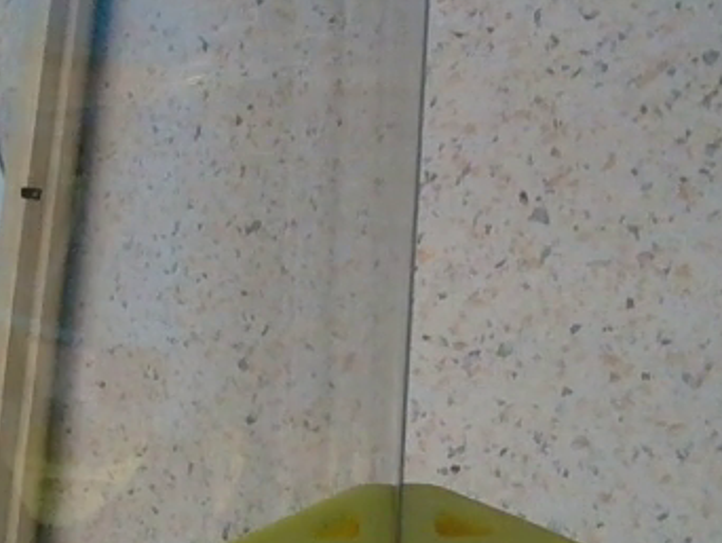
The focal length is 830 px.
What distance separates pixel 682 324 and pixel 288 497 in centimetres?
12.8

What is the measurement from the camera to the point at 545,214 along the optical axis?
0.21 metres

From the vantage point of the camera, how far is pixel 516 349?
210 mm

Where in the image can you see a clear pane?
(237, 233)

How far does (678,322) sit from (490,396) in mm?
52

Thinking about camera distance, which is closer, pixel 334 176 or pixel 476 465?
pixel 476 465

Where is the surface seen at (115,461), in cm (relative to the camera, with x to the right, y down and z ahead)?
(-8.8, 6.8, 30.2)

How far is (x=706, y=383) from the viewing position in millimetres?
181

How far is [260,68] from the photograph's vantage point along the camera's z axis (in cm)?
27.6

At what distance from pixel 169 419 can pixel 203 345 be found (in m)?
0.03

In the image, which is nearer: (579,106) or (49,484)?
(579,106)

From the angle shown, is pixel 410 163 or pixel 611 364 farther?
pixel 410 163

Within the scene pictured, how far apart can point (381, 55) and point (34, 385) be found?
17.9 cm

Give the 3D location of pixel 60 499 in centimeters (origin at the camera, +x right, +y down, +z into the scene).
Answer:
(-11.3, 8.5, 31.9)

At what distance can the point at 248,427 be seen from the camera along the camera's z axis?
0.866 feet

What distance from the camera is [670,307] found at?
18.7 cm

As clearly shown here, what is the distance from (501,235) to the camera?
21.5 cm

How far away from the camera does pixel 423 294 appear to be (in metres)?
0.23
